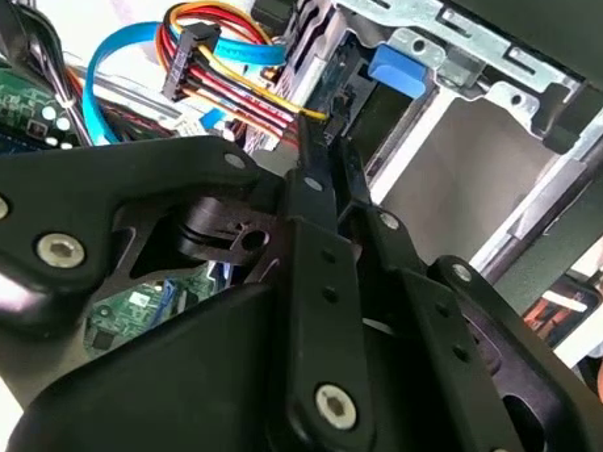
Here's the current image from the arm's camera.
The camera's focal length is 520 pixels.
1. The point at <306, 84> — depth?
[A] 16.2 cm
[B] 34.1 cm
A
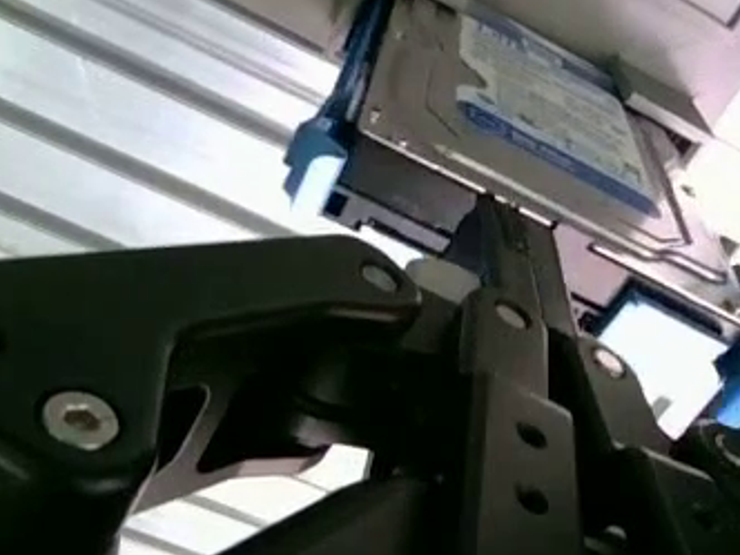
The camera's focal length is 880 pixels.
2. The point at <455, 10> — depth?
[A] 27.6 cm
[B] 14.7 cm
A
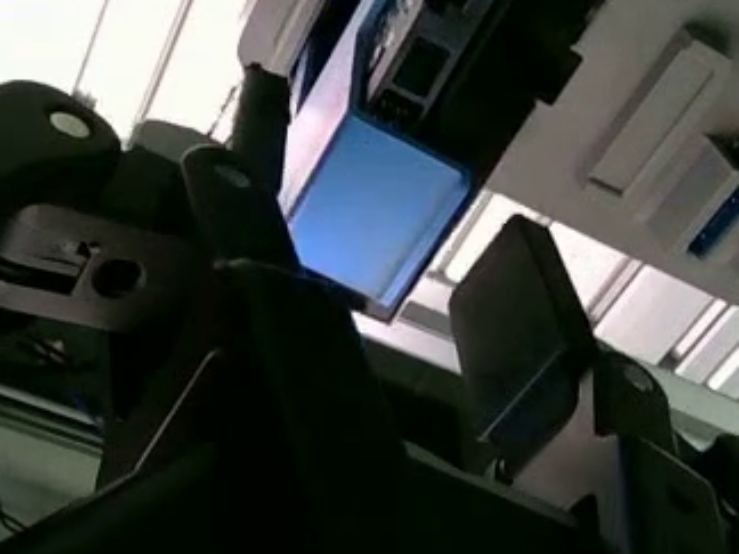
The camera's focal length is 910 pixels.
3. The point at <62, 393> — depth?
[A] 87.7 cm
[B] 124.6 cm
B
